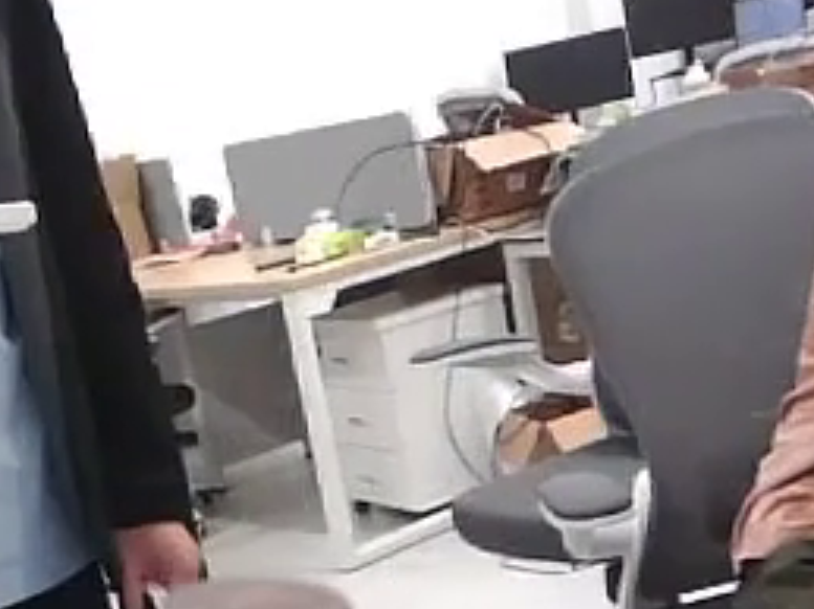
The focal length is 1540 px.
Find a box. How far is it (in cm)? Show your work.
Location: (498, 174)
Edge pixels: (503, 133), (519, 210)
Span in pixels = √((519 - 503)² + (210 - 133)²) = 79 px
True span ≈ 18.0 cm
Depth = focal length × true span / span in pixels = 1540 × 18.0 / 79 = 350.9 cm
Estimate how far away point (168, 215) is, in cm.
438.5
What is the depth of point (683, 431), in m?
1.797
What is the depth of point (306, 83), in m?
4.916
